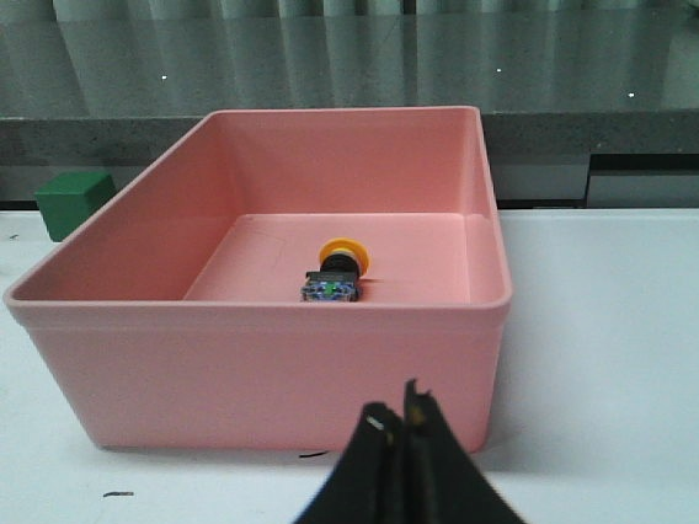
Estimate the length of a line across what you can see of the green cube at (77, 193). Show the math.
Real span ≈ 6.6 cm
Endpoints: (44, 219), (105, 173)
Span in the image = √((105 - 44)² + (219 - 173)²) = 76 px
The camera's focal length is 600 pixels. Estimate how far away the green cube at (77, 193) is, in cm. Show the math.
Distance = focal length · real span / span in the image = 600 · 6.6 / 76 = 52.1 cm
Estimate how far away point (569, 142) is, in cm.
53.9
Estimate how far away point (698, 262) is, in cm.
48.3
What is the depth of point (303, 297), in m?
0.408
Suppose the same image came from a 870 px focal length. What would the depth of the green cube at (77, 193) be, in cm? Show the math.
Distance = focal length · real span / span in the image = 870 · 6.6 / 76 = 75.6 cm
